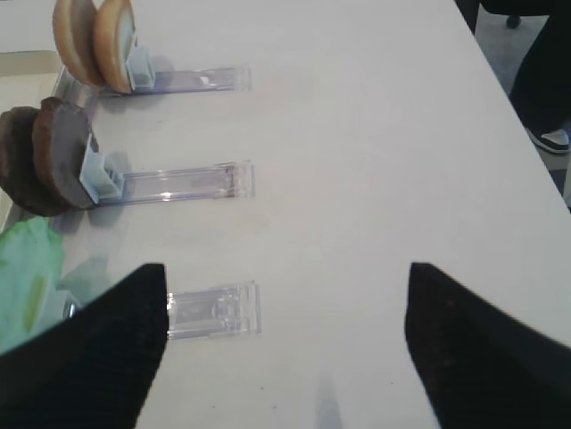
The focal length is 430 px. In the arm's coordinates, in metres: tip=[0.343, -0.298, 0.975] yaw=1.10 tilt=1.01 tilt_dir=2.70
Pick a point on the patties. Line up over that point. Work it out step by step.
Patties: pixel (53, 161)
Going straight down, the gripper lands at: (297, 423)
Error right in the image ≈ -0.173 m
Error up in the image ≈ 0.159 m
Image right, in the arm's axes = (cos(yaw), sin(yaw)) = (cos(1.10), sin(1.10)) = (0.454, 0.891)
Image up, in the arm's axes = (-sin(yaw), cos(yaw)) = (-0.891, 0.454)
Move = error right × image right + error up × image up = -0.173 × (0.454, 0.891) + 0.159 × (-0.891, 0.454) = (-0.220, -0.082) m
Goal = tip + move = (0.343, -0.298) + (-0.220, -0.082) = (0.123, -0.380) m
Length of the move = √((-0.220)² + (-0.082)²) = 0.235 m
Lined up before moving (within 0.02 m)? 0.235 ≥ 0.02, so no
